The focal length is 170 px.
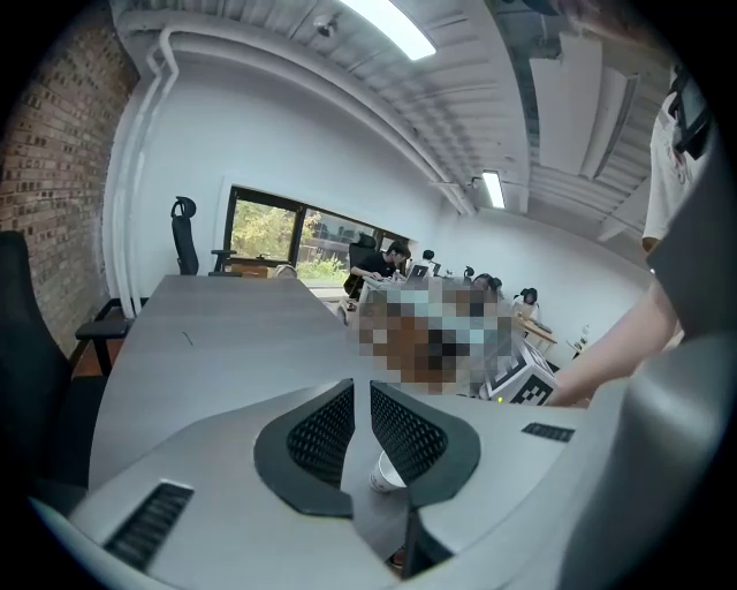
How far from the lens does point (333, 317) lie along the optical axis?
0.803 meters

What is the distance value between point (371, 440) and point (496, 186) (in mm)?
3013

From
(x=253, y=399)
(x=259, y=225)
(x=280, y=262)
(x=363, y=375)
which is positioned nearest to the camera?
(x=253, y=399)

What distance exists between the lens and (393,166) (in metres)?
2.568

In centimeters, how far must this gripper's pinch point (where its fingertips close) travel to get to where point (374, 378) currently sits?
45.5

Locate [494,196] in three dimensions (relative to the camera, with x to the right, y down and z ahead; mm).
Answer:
(2068, -1506, 2194)

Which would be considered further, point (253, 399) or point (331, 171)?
point (331, 171)

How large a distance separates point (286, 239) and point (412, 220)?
2.562m

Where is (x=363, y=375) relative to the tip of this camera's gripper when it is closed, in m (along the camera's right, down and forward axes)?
(-0.013, 0.210, 0.400)

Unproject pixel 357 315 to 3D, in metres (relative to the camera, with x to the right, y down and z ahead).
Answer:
(-0.079, 0.261, 1.835)

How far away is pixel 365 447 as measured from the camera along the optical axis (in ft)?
0.972

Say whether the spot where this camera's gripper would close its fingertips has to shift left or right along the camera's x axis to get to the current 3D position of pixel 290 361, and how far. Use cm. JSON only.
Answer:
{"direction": "left", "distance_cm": 22.8}

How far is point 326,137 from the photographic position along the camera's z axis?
1.734 meters

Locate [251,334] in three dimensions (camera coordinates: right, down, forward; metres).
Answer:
(-0.381, 0.149, 0.515)

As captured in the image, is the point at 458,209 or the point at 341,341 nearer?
the point at 341,341

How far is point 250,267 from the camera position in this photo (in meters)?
1.918

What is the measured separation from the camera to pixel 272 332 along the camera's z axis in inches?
22.22

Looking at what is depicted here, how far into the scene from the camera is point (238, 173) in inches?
52.73

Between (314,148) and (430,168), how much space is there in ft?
5.789

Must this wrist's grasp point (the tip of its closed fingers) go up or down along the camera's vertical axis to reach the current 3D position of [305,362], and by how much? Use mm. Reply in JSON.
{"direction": "down", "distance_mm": 164}

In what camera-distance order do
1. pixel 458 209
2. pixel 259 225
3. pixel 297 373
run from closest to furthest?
pixel 297 373, pixel 259 225, pixel 458 209

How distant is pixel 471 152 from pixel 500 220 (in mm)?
1885

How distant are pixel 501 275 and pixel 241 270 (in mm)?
4769

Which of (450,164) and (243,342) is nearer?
(243,342)

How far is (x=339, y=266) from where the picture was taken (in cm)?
292.0

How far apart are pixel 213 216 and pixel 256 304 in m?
1.497

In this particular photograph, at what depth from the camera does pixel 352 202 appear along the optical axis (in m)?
2.417
